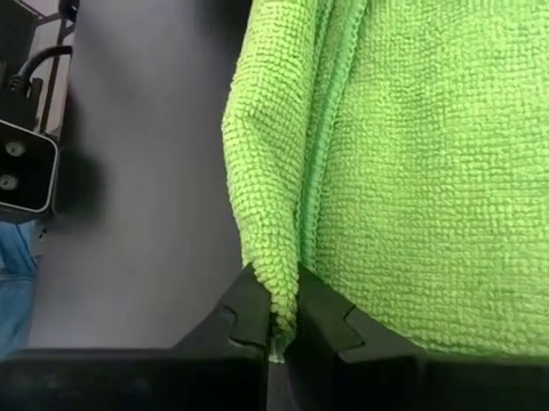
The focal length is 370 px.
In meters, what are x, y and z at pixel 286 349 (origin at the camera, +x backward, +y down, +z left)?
(-0.090, 0.035, -0.003)

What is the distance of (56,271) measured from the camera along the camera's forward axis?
179mm

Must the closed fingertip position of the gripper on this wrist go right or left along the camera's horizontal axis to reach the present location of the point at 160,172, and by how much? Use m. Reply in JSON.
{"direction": "left", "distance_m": 0.050}

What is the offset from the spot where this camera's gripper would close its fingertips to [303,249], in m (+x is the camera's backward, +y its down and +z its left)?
(-0.004, -0.006, -0.009)

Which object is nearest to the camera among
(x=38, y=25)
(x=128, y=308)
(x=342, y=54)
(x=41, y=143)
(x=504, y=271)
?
(x=504, y=271)

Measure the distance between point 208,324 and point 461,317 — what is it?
65 millimetres

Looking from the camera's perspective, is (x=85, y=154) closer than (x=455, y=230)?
No

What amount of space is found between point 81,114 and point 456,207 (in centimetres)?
19.3

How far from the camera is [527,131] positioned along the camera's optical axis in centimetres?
10.0

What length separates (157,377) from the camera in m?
0.034

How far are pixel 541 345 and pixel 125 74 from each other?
0.658 feet

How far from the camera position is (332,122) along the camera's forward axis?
120 mm

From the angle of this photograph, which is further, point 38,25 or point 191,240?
point 38,25

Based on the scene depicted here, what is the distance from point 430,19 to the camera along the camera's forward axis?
0.387ft

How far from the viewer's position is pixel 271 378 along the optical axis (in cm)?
11.5

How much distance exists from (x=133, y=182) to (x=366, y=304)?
0.382 feet

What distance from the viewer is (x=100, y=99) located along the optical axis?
0.647ft

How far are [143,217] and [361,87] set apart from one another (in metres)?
0.102

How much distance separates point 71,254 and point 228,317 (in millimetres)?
143

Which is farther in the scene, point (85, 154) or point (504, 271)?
point (85, 154)

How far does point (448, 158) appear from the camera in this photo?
0.105m

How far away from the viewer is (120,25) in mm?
205

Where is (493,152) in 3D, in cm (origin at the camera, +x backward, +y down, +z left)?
(-10.2, -1.4, -5.6)

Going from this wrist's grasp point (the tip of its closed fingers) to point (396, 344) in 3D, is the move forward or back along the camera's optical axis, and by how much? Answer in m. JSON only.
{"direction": "back", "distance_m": 0.048}

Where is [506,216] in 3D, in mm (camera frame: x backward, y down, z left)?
(-97, 3, -57)

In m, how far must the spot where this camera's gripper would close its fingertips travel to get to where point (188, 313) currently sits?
0.046

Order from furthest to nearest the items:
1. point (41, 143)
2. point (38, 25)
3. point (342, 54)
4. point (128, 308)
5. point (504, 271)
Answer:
point (38, 25) > point (41, 143) > point (128, 308) > point (342, 54) > point (504, 271)
